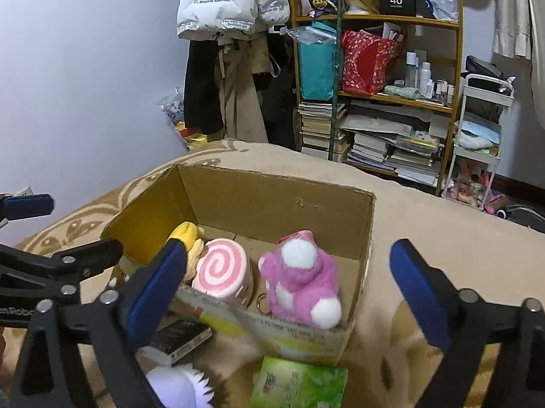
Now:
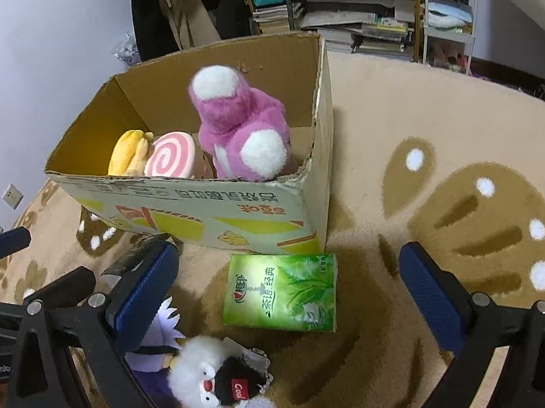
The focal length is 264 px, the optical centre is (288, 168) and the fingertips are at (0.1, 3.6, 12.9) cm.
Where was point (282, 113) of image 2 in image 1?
[338, 273]
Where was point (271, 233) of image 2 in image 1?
[305, 350]
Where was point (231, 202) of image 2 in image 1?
[289, 332]
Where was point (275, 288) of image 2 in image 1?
[298, 388]
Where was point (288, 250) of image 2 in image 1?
[312, 361]
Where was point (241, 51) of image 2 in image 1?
[303, 189]
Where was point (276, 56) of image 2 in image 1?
[332, 202]
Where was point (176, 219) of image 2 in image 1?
[225, 322]
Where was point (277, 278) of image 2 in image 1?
[301, 381]
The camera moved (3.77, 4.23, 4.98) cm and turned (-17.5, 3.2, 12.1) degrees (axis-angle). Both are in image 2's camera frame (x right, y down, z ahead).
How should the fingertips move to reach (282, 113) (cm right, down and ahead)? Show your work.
Match in image 1: (338, 273)
Lens distortion: too large to triangulate
Depth ~ 14.6 cm
Right of the camera = (x - centre x) * depth / focal length = (282 - 288) * 14.6 / 264 = -0.3 cm
Down from the camera = (y - centre y) * depth / focal length = (113 - 168) * 14.6 / 264 = -3.0 cm
From the fingertips = (right, down, depth) - fingertips = (-0.3, -3.0, 14.6) - (0.1, 3.6, 12.9) = (-0.4, -6.6, 1.7) cm
Would closing now pinch that exact spot? no
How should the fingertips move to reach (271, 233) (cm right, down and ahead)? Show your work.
Match in image 1: (305, 350)
Lens distortion: too large to triangulate
Depth ~ 16.2 cm
Right of the camera = (x - centre x) * depth / focal length = (271 - 288) * 16.2 / 264 = -1.0 cm
Down from the camera = (y - centre y) * depth / focal length = (233 - 168) * 16.2 / 264 = 4.0 cm
From the fingertips = (right, down, depth) - fingertips = (-1.0, 4.0, 16.2) - (0.1, 3.6, 12.9) = (-1.1, 0.4, 3.3) cm
Would closing now pinch that exact spot? no
